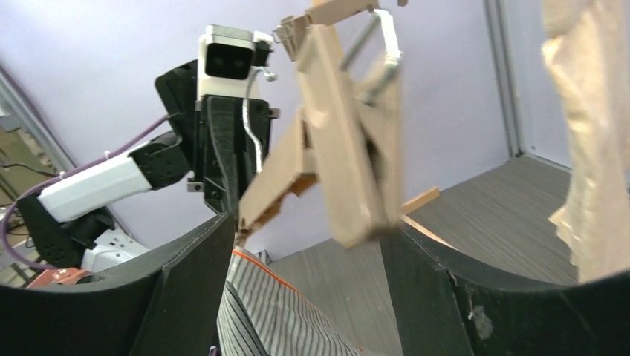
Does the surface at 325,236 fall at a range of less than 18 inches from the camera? no
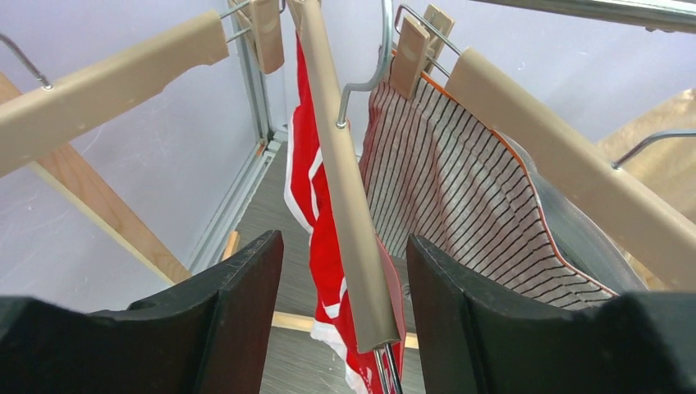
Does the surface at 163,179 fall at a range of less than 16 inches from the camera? no
